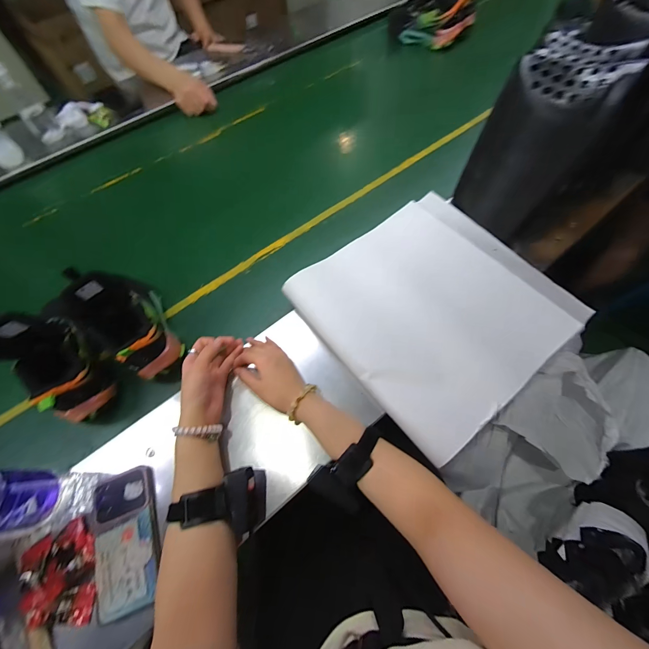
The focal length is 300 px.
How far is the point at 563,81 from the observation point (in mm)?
388

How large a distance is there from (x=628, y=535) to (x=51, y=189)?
1.395 metres

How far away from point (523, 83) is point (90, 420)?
805 millimetres

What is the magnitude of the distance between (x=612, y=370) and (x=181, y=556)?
1.047 m

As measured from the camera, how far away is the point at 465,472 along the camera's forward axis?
0.697 m

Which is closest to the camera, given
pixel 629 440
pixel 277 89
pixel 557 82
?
pixel 557 82

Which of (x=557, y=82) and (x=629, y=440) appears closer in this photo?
(x=557, y=82)

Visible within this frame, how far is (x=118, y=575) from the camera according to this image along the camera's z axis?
1.220 feet

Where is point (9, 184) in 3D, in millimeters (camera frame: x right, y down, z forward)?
(-761, -338, 727)

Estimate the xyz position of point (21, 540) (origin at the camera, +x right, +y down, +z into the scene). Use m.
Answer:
(-0.392, 0.279, 0.389)

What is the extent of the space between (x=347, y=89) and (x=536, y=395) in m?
0.993

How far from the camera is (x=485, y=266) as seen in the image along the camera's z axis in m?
0.511

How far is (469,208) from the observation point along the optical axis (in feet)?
1.878

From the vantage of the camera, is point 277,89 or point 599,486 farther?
point 277,89

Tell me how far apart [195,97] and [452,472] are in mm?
1164

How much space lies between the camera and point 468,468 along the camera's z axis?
696 millimetres

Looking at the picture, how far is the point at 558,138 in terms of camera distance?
42.2cm

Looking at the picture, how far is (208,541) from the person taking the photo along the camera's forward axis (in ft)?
1.153

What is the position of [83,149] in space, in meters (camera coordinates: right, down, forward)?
(-0.631, -0.458, 0.789)

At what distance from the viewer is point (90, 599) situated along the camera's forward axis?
0.370 metres

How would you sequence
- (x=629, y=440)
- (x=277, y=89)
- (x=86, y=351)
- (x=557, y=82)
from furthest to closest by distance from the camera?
(x=277, y=89), (x=629, y=440), (x=86, y=351), (x=557, y=82)

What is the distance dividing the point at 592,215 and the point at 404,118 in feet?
2.019
